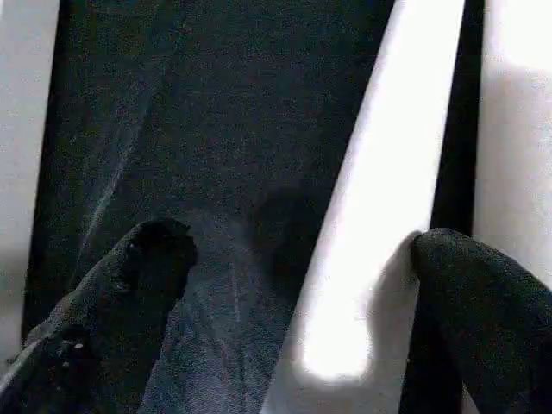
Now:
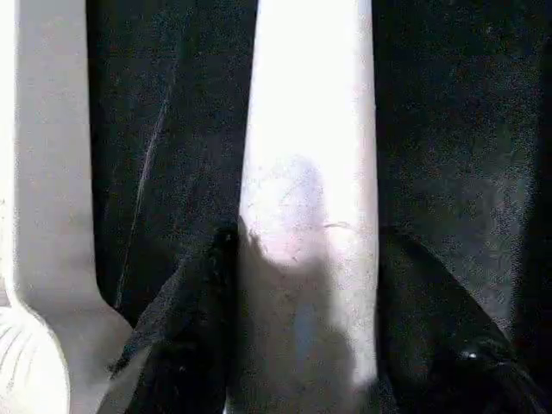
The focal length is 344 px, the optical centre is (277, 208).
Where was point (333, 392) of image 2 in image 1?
out of view
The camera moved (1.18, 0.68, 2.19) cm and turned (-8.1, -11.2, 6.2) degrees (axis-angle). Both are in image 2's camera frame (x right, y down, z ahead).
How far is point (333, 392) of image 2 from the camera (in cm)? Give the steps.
Same point in image 1: out of view, so can't triangulate
Estimated depth ≈ 8.4 cm
